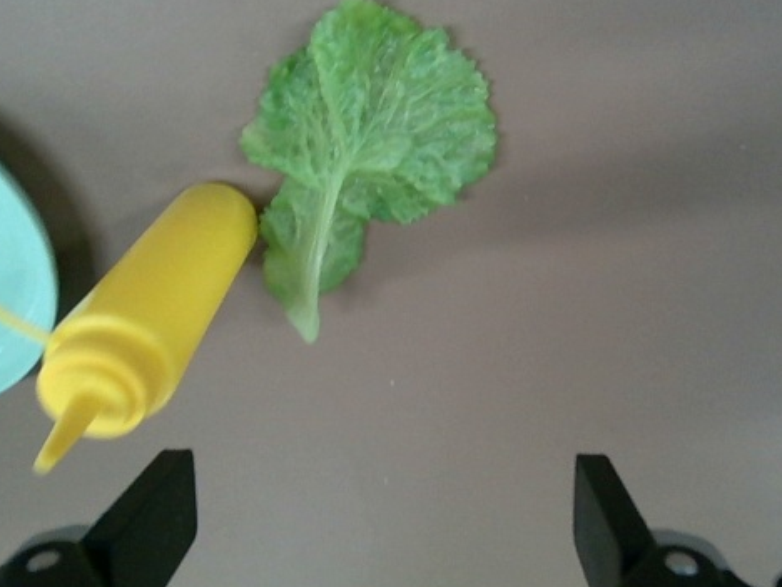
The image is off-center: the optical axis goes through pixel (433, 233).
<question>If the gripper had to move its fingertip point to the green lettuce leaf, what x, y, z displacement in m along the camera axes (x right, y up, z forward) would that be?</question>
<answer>(-0.018, 0.114, 0.151)</answer>
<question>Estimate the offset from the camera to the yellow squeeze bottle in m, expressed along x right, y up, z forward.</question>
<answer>(-0.109, -0.042, 0.221)</answer>
